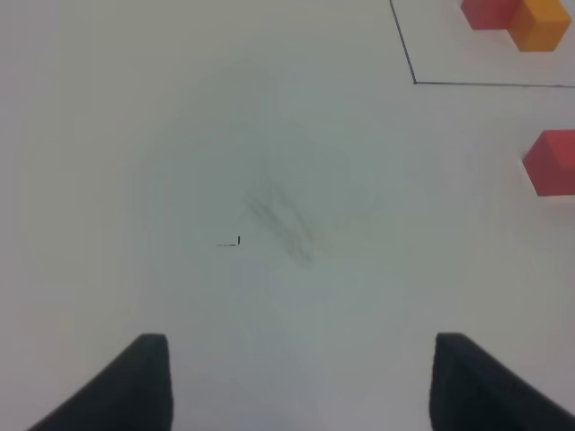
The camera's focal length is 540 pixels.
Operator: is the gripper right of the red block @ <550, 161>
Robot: no
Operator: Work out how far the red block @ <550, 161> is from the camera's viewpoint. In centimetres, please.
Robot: 46.3
